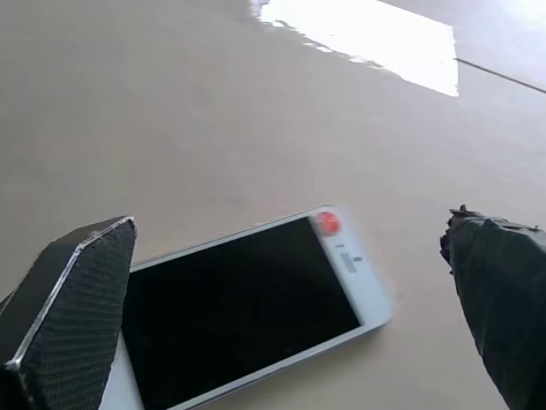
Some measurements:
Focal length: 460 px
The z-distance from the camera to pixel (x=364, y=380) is 7 inches.
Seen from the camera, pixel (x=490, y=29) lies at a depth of 12 inches.
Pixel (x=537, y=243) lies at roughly 3 inches from the camera.
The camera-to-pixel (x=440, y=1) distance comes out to 12 inches.
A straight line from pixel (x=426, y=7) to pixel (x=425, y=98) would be 3 inches long.
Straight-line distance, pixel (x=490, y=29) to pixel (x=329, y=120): 6 inches.
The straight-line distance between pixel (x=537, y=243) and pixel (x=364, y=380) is 4 inches.
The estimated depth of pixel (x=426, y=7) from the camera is 12 inches.
